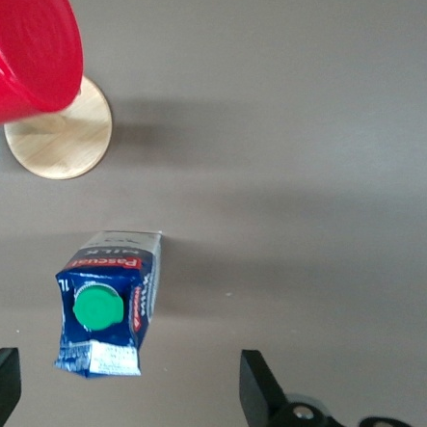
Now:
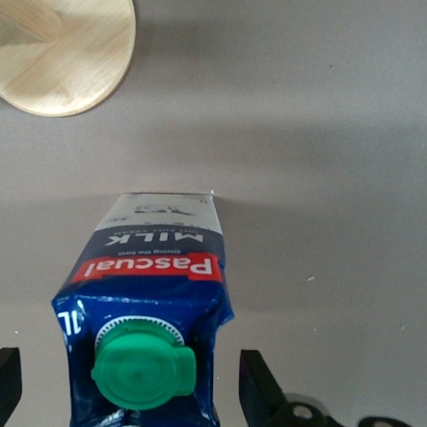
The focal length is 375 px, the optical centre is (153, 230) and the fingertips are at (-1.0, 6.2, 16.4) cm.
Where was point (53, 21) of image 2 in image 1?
[60, 122]
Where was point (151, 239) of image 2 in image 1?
[109, 252]
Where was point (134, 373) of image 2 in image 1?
[93, 309]
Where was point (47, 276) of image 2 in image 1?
[44, 288]
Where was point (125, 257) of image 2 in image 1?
[93, 258]
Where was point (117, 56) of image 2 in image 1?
[99, 143]
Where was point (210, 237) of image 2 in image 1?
[143, 253]
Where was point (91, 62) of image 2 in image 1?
[82, 146]
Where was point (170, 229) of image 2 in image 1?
[121, 248]
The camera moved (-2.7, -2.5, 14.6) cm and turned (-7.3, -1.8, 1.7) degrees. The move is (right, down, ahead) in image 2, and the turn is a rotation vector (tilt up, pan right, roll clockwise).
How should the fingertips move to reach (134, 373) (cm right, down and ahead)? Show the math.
Match in image 1: (93, 309)
Lens distortion: small
Corrected for the turn = (93, 309) rotated by (7.3, 1.8, -1.7) degrees = (108, 261)
Shift in y = 261 − 373 = -112 px
Pixels from centre = 261 − 230 = 31 px
Depth = (focal length × move down − pixels from centre × move ahead) / shift = (375 × (-2.5) − 31 × 14.6) / (-112) = (-937.5 − 452.6) / (-112) = -1390.1 / (-112) = 12.4 cm
Right of the camera = (x − centre x) × depth / focal length = (134 − 153) × 12.4 / 375 = -0.6 cm
Down from the camera = (y − centre y) × depth / focal length = (373 − 230) × 12.4 / 375 = 4.7 cm
Offset = (right, down, depth) − fingertips = (-0.6, 4.7, 12.4) − (-1.0, 6.2, 16.4) = (0.4, -1.5, -4.0) cm
Between the fingers? no
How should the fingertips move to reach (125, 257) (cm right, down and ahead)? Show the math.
Match in image 1: (93, 258)
Lens distortion: small
Corrected for the turn = (93, 258) rotated by (7.3, 1.8, -1.7) degrees = (105, 212)
Shift in y = 212 − 257 = -45 px
Pixels from centre = 212 − 230 = -18 px
Depth = (focal length × move down − pixels from centre × move ahead) / shift = (375 × (-2.5) − (-18) × 14.6) / (-45) = (-937.5 − (-262.8)) / (-45) = -674.7 / (-45) = 15.0 cm
Right of the camera = (x − centre x) × depth / focal length = (125 − 153) × 15.0 / 375 = -1.1 cm
Down from the camera = (y − centre y) × depth / focal length = (257 − 230) × 15.0 / 375 = 1.1 cm
Offset = (right, down, depth) − fingertips = (-1.1, 1.1, 15.0) − (-1.0, 6.2, 16.4) = (-0.1, -5.1, -1.4) cm
Between the fingers? no
